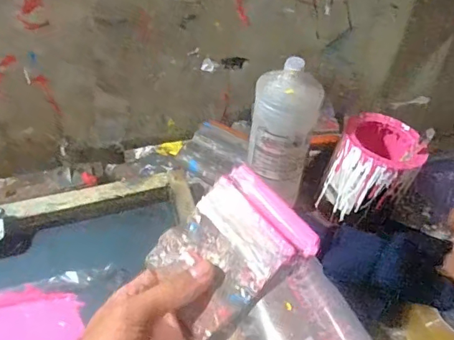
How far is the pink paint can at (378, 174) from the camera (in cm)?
65.1
